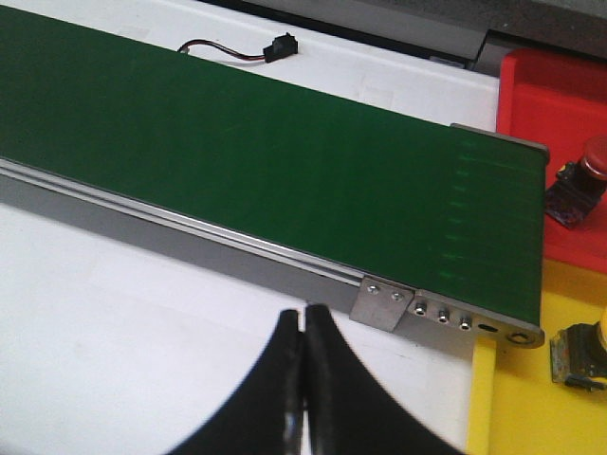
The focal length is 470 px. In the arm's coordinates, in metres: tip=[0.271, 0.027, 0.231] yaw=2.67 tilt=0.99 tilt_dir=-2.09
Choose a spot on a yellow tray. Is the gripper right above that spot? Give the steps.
Yellow tray: pixel (524, 414)
Where the gripper would land: below the image
Offset right in the image: about 0.161 m
Offset up in the image: about 0.036 m
Image right, in the arm's axes = (cos(yaw), sin(yaw)) = (cos(2.67), sin(2.67)) = (-0.891, 0.454)
Image up, in the arm's axes = (-sin(yaw), cos(yaw)) = (-0.454, -0.891)
Move = offset right * image right + offset up * image up = 0.161 * (-0.891, 0.454) + 0.036 * (-0.454, -0.891) = (-0.160, 0.041) m
Target = tip + move = (0.271, 0.027) + (-0.160, 0.041) = (0.111, 0.068) m
Length of the move = sqrt((-0.160)^2 + 0.041^2) = 0.165 m
Lined up (within 0.02 m)? 0.165 >= 0.02, so no
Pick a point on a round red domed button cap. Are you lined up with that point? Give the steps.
Round red domed button cap: pixel (595, 147)
Where the gripper would land: below the image
Offset right in the image: about 0.230 m
Offset up in the image: about 0.209 m
Image right, in the arm's axes = (cos(yaw), sin(yaw)) = (cos(2.67), sin(2.67)) = (-0.891, 0.454)
Image up, in the arm's axes = (-sin(yaw), cos(yaw)) = (-0.454, -0.891)
Move = offset right * image right + offset up * image up = 0.230 * (-0.891, 0.454) + 0.209 * (-0.454, -0.891) = (-0.300, -0.082) m
Target = tip + move = (0.271, 0.027) + (-0.300, -0.082) = (-0.029, -0.055) m
Length of the move = sqrt((-0.300)^2 + (-0.082)^2) = 0.311 m
Lined up (within 0.02 m)? 0.311 >= 0.02, so no
